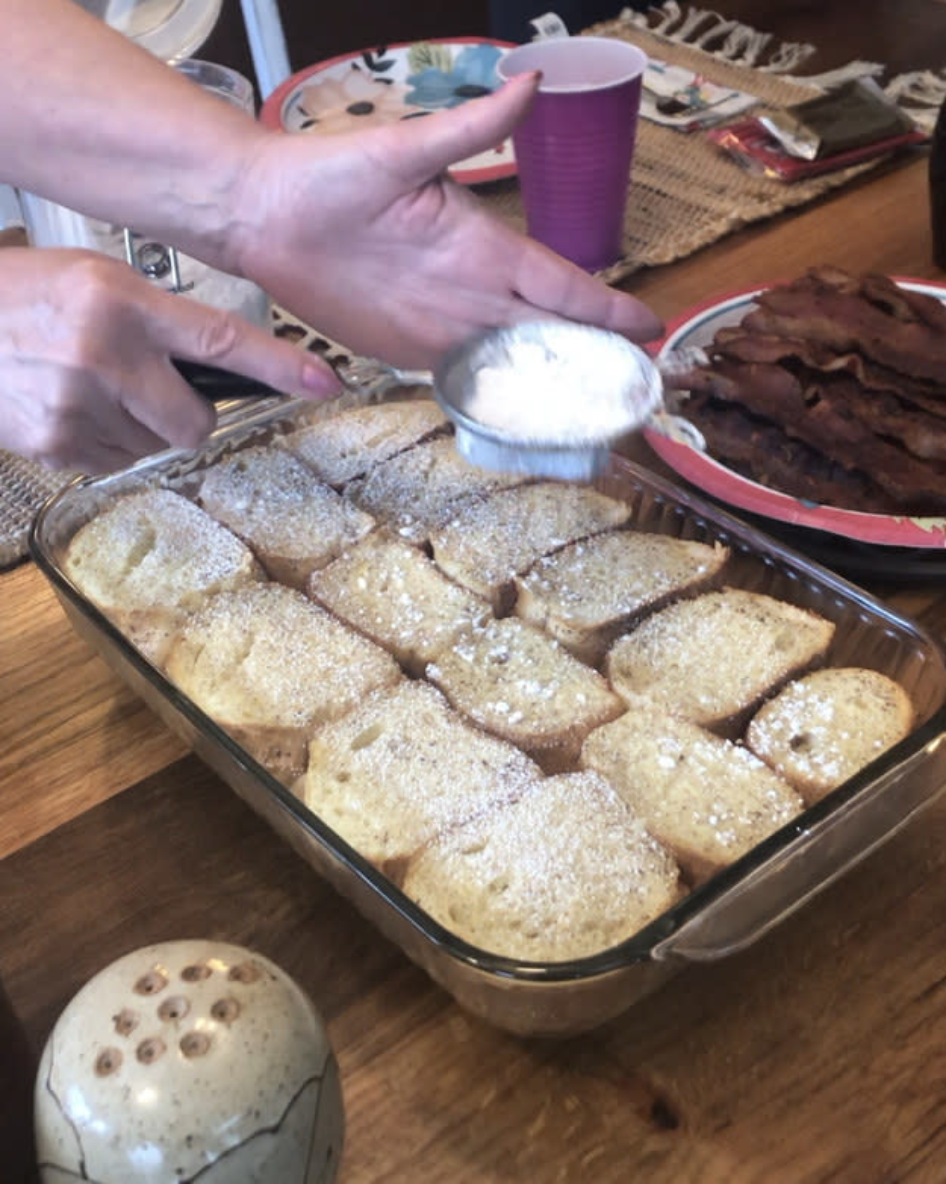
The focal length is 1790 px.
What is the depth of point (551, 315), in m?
0.849
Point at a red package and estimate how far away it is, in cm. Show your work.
Position in the image: (789, 165)
Edges: (706, 133), (924, 141)
Size in pixels = √((924 − 706)² + (141 − 133)²) = 218 px
True size ≈ 14.0 cm
Depth = focal length × true size / size in pixels = 1790 × 14.0 / 218 = 115.0 cm
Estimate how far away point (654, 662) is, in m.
0.816
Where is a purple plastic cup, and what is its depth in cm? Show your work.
Position in the image: (578, 143)
Edges: (578, 37), (578, 264)
Size in pixels = 264 − 37 = 227 px
True size ≈ 13.1 cm
Depth = focal length × true size / size in pixels = 1790 × 13.1 / 227 = 103.3 cm
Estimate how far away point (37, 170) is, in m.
0.844
